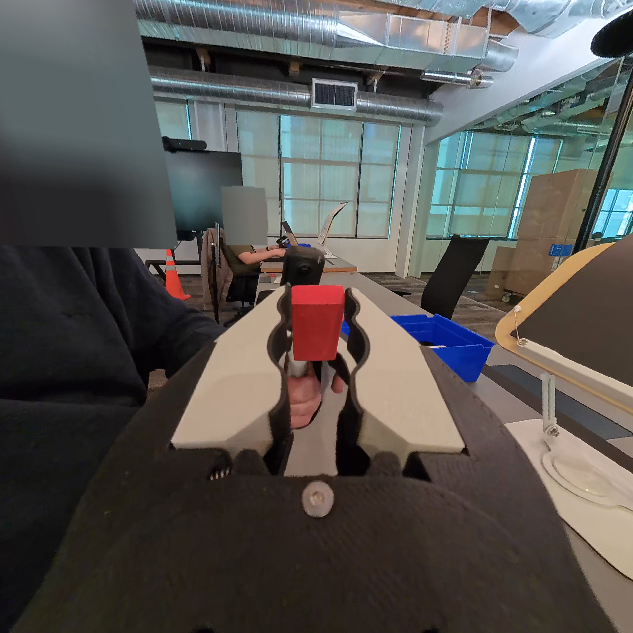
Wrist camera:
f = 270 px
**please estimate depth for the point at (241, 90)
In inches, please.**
approx. 146.7 inches

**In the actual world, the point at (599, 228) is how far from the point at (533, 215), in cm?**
approx. 128.9 centimeters

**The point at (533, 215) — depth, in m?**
approx. 3.347 meters

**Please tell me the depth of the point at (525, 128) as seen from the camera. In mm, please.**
approx. 4512 millimeters

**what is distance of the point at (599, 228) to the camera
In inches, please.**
approx. 146.6 inches

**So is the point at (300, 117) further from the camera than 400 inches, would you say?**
nope

